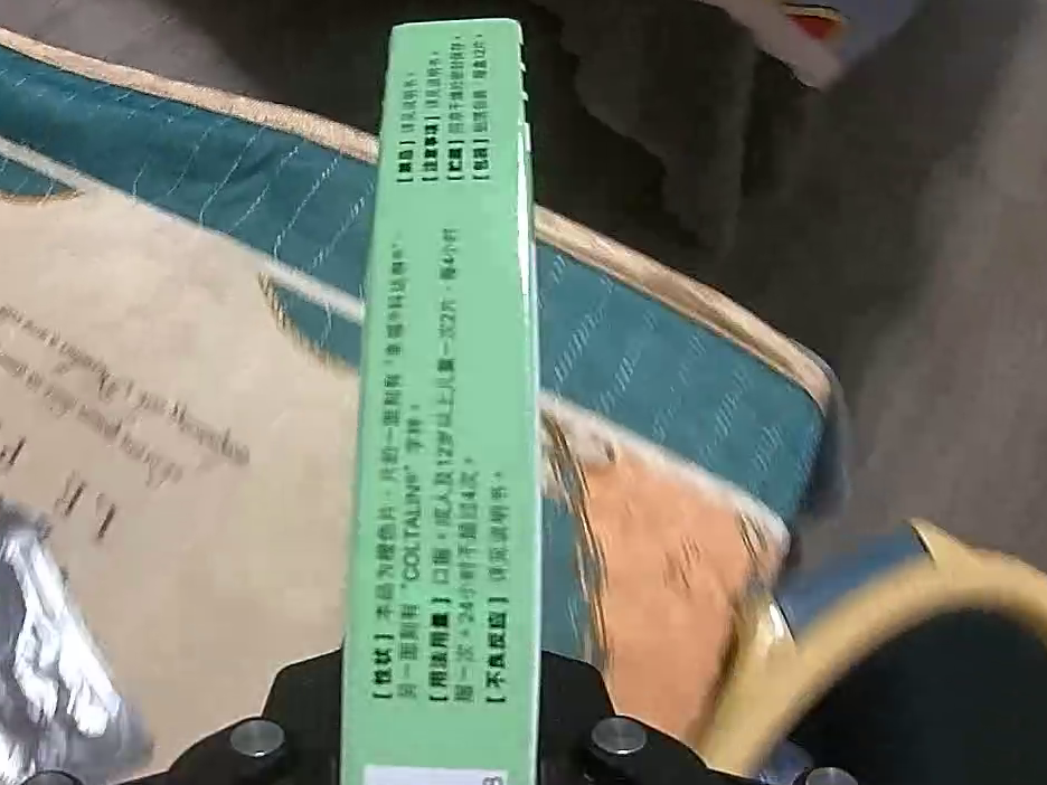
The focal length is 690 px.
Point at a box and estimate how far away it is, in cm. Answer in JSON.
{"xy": [442, 518], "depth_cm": 7.2}
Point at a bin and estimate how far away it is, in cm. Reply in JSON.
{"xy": [996, 596], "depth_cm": 18.1}
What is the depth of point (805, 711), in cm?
17.9
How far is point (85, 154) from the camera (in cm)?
25.3
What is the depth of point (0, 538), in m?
0.210
